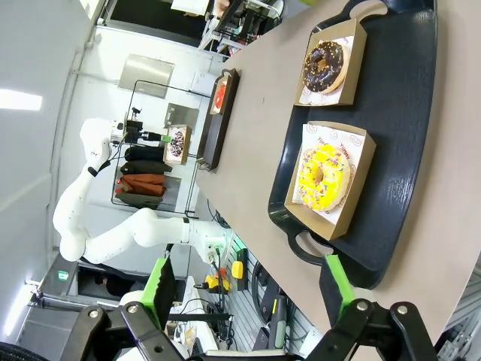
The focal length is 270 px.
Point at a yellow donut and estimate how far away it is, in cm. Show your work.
Position in the image: (325, 171)
Endpoints: (318, 211), (330, 145)
Apparent span = √((330 − 318)² + (211 − 145)²) = 67 px
Physical span ≈ 9.4 cm
Distance = focal length × physical span / apparent span = 270 × 9.4 / 67 = 37.9 cm
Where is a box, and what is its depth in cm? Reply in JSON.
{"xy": [329, 231], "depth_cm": 34.7}
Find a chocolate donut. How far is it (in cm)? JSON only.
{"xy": [325, 63], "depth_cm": 39.3}
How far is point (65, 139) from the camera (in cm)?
369.3
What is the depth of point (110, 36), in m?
3.658
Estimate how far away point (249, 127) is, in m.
0.747
